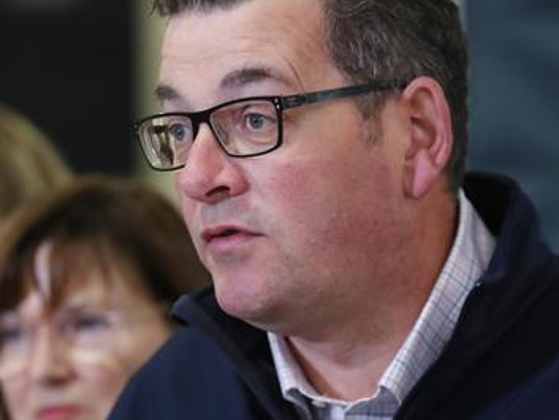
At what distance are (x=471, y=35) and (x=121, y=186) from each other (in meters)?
2.14

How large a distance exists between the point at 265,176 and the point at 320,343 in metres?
0.28

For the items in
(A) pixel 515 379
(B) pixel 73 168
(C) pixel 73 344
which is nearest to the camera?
(A) pixel 515 379

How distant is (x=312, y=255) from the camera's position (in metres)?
3.17

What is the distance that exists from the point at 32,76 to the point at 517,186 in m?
16.0

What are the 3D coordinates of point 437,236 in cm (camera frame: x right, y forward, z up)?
(18, 342, -3)

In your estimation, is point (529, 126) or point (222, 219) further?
point (529, 126)

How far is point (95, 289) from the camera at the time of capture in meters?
4.42

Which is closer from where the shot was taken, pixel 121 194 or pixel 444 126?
pixel 444 126

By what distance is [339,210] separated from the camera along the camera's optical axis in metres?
3.18

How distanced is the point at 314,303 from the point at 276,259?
80 mm

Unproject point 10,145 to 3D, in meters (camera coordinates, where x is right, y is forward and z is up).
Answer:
(-0.51, 5.72, 0.12)

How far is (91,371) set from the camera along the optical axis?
4.39m

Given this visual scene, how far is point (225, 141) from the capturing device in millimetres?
3188

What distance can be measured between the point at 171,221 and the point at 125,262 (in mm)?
150

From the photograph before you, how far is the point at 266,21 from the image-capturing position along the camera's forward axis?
319cm

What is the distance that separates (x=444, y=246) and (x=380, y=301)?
166mm

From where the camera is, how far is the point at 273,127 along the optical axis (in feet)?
10.4

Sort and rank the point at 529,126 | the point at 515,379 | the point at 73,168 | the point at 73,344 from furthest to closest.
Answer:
the point at 73,168, the point at 529,126, the point at 73,344, the point at 515,379

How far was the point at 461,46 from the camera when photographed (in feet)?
11.5

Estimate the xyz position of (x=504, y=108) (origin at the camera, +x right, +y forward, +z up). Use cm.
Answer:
(50, 666, 22)

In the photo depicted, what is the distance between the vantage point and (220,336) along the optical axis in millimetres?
3425
